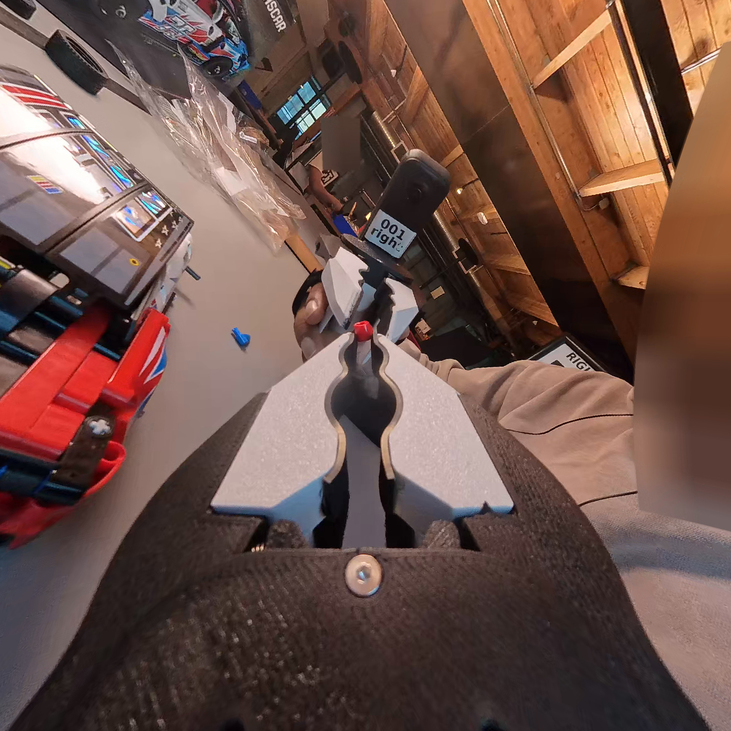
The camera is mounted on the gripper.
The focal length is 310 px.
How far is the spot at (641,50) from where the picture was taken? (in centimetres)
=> 196.0cm
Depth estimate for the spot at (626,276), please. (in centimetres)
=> 375.2cm
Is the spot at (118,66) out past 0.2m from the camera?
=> Yes
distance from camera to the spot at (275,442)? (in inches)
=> 3.1in
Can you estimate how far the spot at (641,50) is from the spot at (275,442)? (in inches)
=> 129.8in
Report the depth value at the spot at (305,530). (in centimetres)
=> 7.2cm
